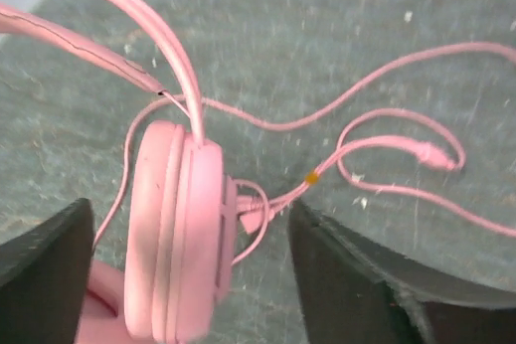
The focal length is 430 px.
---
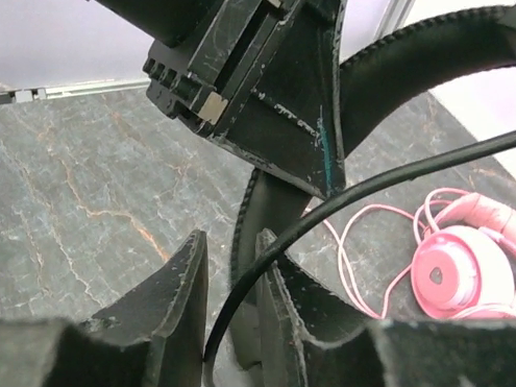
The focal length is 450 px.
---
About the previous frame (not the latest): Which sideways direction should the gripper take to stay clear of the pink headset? Right
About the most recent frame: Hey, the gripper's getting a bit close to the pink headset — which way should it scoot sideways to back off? Left
